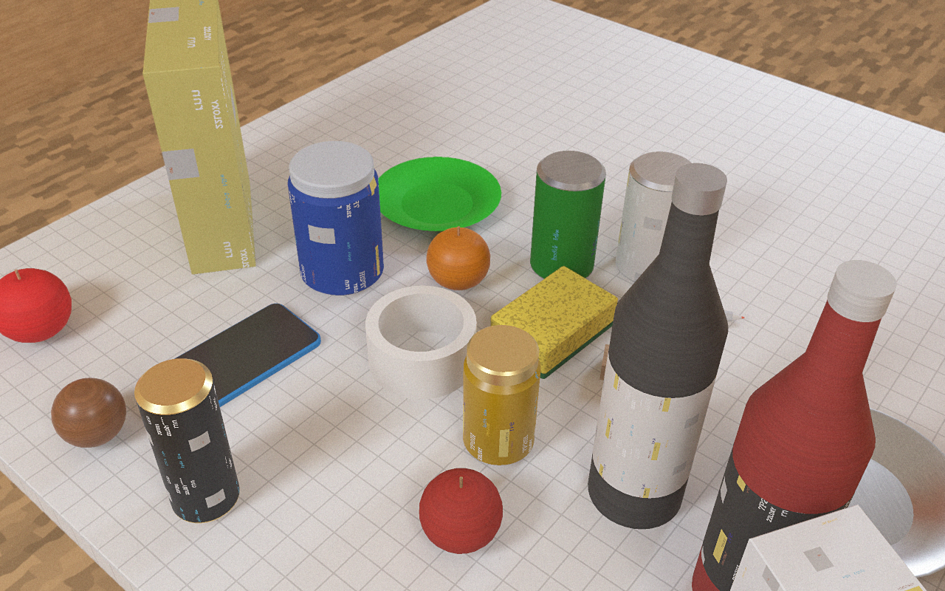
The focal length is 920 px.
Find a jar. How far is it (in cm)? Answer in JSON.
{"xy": [500, 394], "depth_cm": 69.4}
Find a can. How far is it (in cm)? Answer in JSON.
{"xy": [188, 439], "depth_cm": 64.4}
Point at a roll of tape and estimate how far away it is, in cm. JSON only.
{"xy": [414, 318], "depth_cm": 86.4}
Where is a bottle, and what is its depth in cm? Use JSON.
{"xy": [802, 430], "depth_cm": 51.8}
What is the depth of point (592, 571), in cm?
68.4
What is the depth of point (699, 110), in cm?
119.9
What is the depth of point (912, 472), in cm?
74.7
